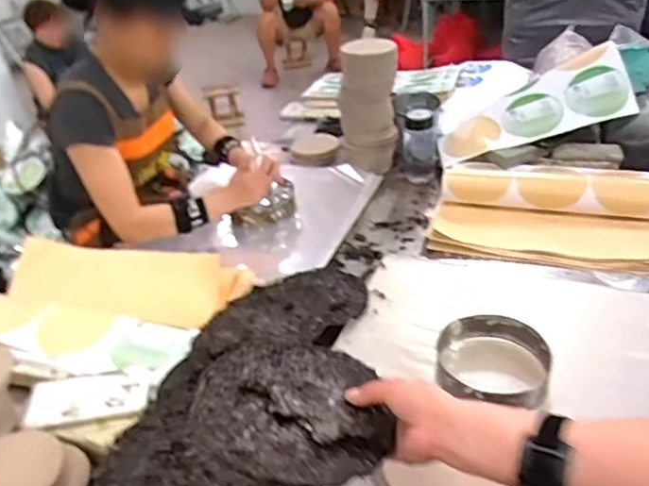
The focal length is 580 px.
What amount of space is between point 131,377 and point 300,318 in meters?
0.300

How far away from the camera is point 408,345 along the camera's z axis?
101.3cm

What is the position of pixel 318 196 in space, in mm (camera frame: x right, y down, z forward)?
(-15, -121, 1511)

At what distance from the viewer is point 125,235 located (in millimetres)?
1295

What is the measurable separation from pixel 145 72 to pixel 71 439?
2.742 ft

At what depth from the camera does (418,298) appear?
43.78 inches

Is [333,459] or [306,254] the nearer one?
[333,459]

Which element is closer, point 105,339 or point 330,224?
point 105,339

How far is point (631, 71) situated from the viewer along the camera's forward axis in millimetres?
1527

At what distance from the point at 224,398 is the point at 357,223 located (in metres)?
0.881

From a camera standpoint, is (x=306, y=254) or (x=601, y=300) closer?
(x=601, y=300)

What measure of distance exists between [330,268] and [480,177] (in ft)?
1.427

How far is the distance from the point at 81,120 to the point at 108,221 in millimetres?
226

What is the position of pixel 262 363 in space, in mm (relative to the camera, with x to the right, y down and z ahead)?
(-67, 130, 615)

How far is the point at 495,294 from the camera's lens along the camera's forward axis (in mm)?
1076

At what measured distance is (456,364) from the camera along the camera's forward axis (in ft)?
3.336

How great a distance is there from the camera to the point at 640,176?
1295mm

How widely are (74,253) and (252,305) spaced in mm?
427

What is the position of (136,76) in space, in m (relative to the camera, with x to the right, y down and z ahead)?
(-0.427, -0.377, 1.304)

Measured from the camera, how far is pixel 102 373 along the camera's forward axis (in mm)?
959

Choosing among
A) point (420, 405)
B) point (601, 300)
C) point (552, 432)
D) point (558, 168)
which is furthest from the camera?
point (558, 168)

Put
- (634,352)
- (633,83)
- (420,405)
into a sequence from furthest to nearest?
1. (633,83)
2. (634,352)
3. (420,405)

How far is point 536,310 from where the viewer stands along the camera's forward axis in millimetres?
1019
